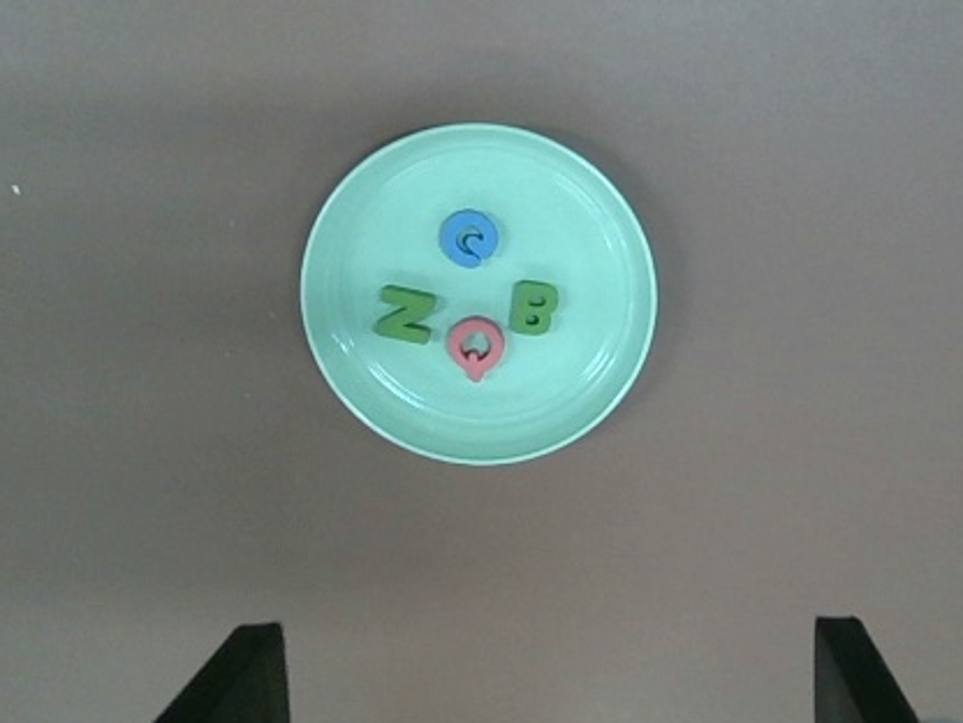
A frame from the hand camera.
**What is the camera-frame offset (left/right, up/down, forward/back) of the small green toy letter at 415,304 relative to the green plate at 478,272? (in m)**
0.036 to the left, 0.019 down, 0.002 back

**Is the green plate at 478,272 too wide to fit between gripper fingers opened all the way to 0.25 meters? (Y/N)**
N.

